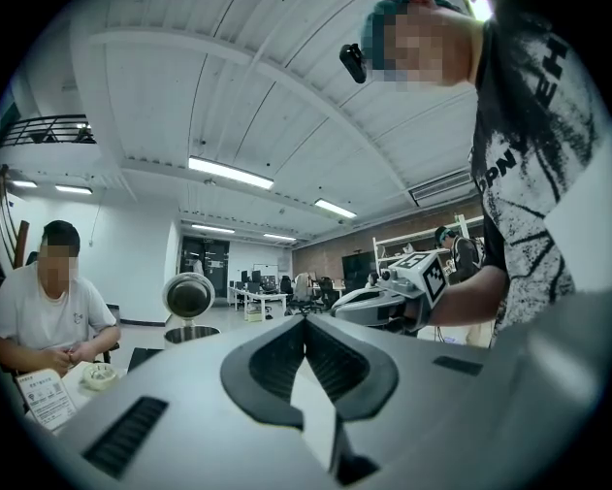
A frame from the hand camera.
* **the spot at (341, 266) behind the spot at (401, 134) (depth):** 3.23m
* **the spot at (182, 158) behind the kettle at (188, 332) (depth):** 1.43m
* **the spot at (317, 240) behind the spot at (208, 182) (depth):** 3.32m
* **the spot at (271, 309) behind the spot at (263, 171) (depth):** 2.08m
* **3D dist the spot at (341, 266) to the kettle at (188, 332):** 4.77m
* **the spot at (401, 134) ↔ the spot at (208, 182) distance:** 2.92m
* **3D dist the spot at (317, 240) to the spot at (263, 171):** 3.30m
